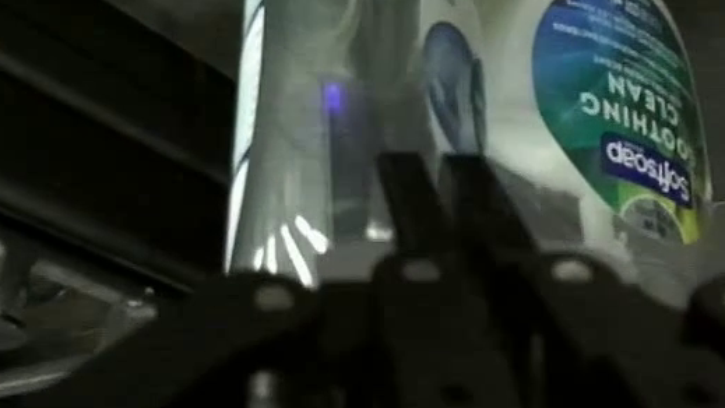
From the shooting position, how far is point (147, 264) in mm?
319

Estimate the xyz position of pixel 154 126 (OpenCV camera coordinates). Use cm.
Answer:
(-6.8, -2.5, 33.0)

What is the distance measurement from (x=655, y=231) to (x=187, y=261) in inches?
5.72

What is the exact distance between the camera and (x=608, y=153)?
0.254 m

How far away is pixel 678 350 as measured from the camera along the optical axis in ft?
0.359

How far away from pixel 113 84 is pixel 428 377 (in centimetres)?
24.2

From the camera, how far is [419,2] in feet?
0.648

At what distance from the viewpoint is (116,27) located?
12.90 inches

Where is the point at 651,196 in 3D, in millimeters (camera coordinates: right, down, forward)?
(70, -2, 259)

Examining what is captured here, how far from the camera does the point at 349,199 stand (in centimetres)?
17.3

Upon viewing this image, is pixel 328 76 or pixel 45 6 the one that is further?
pixel 45 6

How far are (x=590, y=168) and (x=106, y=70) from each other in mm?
155

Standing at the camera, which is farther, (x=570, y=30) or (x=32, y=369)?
(x=32, y=369)

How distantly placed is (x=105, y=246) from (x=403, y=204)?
179 mm

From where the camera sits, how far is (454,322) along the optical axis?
0.387 feet

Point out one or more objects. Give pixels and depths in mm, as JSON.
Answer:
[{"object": "Softsoap dispenser", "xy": [608, 66], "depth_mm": 263}]

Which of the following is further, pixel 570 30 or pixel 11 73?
pixel 11 73

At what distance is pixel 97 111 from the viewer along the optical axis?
0.312 metres
